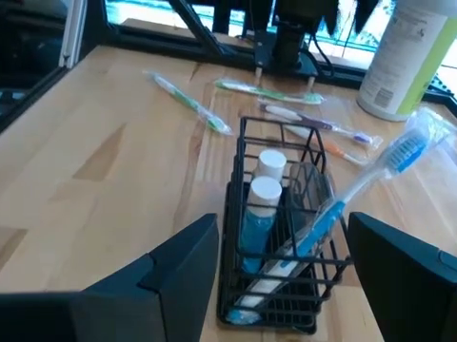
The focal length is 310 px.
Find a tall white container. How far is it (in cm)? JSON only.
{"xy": [427, 20], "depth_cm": 46.0}
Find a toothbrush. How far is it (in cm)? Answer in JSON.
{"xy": [404, 151], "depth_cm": 17.1}
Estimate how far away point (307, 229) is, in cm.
20.9
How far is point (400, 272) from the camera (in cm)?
7.4
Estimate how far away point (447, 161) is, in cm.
50.2
